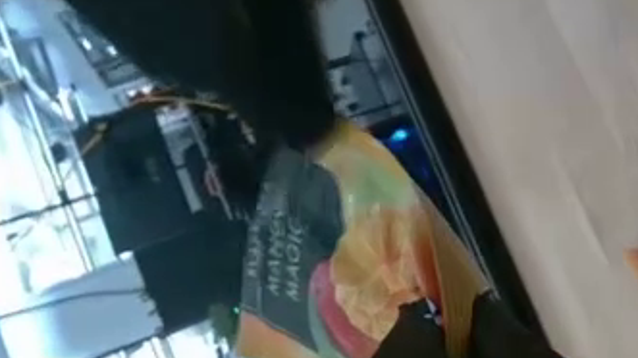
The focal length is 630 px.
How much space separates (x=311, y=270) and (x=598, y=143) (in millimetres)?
205

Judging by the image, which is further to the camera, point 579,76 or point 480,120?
point 480,120

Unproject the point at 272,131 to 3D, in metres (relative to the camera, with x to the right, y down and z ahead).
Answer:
(-0.009, -0.009, 0.123)

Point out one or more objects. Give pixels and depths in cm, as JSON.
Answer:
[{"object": "yellow-orange tea sachet", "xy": [328, 285], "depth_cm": 11.8}]

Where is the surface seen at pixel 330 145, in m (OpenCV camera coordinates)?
(0.002, -0.006, 0.117)

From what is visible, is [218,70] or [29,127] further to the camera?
[29,127]

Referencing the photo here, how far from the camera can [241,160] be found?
303.2 cm

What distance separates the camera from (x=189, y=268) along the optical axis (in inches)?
123.52

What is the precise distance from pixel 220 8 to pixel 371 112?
3081mm

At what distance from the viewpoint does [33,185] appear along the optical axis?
11.089 feet

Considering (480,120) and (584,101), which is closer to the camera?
(584,101)

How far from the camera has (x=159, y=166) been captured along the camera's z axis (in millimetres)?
2911

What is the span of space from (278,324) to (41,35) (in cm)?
396.8

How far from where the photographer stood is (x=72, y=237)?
10.760 ft

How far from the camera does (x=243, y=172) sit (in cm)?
303.2

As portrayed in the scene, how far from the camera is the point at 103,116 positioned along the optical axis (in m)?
2.860

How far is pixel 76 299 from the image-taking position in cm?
317.7

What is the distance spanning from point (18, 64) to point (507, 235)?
12.210 ft
